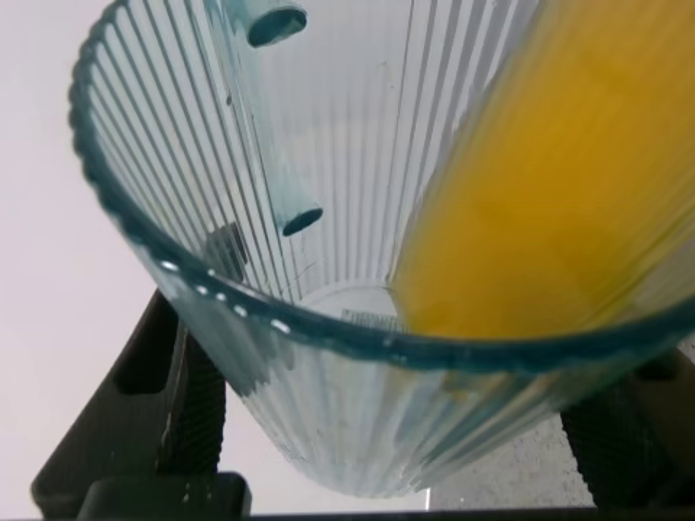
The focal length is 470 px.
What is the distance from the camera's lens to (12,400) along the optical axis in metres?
0.380

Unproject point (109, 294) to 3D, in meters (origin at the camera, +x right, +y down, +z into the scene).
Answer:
(-0.193, 0.027, 0.375)

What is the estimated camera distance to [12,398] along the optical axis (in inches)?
14.93

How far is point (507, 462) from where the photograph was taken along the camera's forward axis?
1.167ft

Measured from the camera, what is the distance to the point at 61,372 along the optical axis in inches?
15.04

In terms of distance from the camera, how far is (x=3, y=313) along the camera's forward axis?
1.205ft

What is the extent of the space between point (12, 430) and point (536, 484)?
0.415 m

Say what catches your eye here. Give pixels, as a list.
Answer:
- ribbed cup (251,217)

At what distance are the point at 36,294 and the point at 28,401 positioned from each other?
0.304ft

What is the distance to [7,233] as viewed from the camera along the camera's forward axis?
1.176ft

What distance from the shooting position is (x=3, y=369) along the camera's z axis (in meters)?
0.374

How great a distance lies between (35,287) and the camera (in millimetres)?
367

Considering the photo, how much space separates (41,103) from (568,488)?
18.05 inches

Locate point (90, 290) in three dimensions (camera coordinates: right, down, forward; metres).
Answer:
(-0.207, 0.024, 0.372)

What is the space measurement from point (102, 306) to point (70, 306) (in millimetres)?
25
